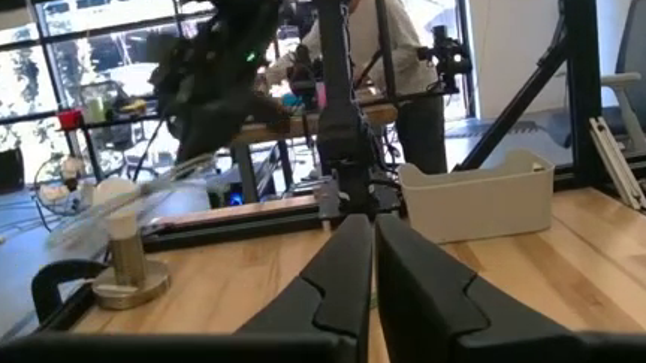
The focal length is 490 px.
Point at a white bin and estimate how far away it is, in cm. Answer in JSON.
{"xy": [480, 203], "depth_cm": 61.7}
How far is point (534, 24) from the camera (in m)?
3.704
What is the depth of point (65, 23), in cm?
425.6
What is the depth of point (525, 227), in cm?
62.3
